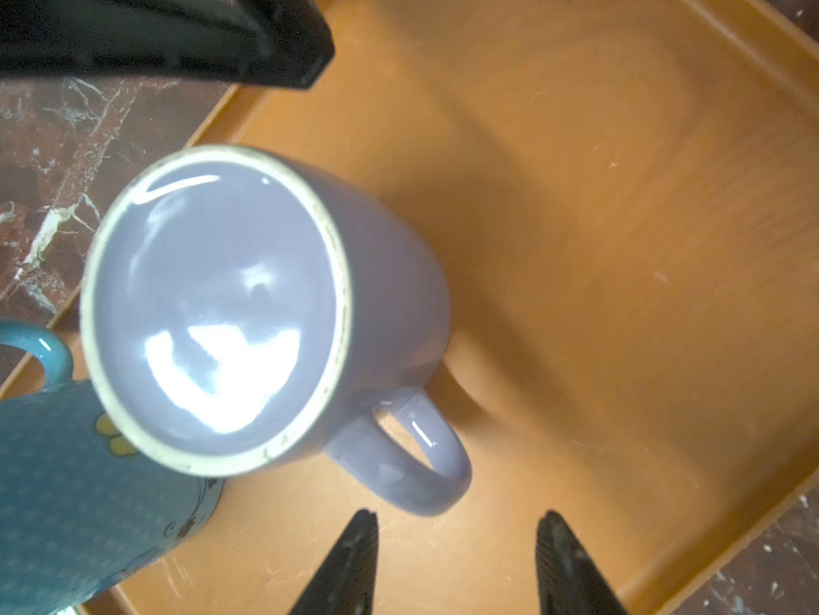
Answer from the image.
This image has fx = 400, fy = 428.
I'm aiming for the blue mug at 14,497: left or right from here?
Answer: Left.
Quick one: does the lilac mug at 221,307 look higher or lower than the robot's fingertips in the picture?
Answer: Higher.
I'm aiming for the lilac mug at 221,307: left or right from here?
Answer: Left.
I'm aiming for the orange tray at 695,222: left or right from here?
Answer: Right.
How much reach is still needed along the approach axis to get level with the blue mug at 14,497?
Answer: 2.3 centimetres.
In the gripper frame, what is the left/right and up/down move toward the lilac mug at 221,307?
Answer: Left: 5.6 centimetres and up: 4.2 centimetres.
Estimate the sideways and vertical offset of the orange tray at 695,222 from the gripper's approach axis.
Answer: Right: 9.8 centimetres and up: 4.4 centimetres.
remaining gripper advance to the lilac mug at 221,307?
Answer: 2.6 centimetres.
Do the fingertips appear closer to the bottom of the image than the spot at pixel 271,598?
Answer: No.
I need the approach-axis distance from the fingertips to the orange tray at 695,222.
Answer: 8.9 centimetres.
